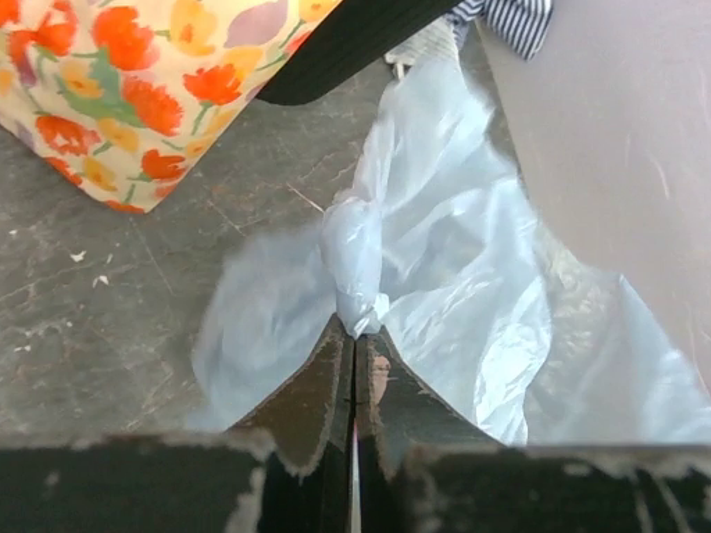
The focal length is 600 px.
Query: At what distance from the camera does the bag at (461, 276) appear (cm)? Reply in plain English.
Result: The bag at (461, 276) sits about 19.3 centimetres away.
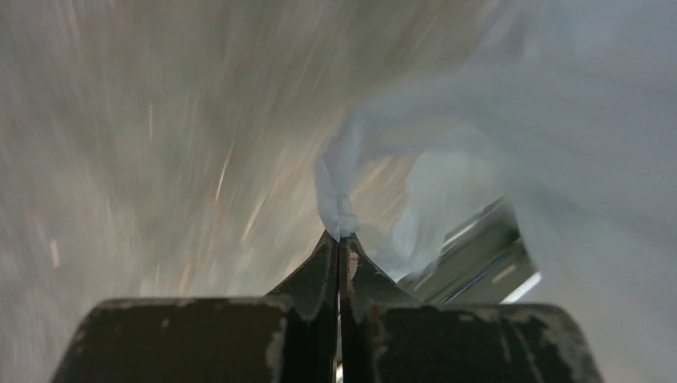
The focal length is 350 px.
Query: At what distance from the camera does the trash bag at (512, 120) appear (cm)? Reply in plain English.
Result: The trash bag at (512, 120) sits about 38.2 centimetres away.
